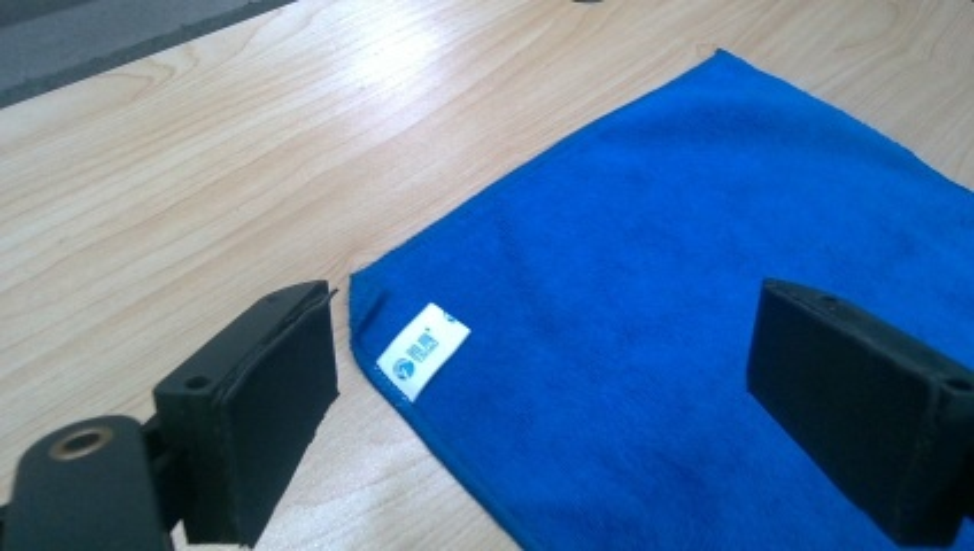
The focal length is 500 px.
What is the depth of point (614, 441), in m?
0.181
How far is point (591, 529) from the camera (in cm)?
16.6
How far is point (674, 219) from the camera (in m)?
0.239
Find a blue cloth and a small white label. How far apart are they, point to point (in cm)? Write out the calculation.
Blue cloth: pixel (722, 189), depth ≈ 25.3 cm
Small white label: pixel (423, 345), depth ≈ 19.2 cm
Difference across the image ≈ 16.0 cm
Depth difference = 25.3 - 19.2 = 6.1 cm
Distance = sqrt(difference across the image^2 + depth difference^2) = sqrt(16.0^2 + 6.1^2) = 17.1 cm
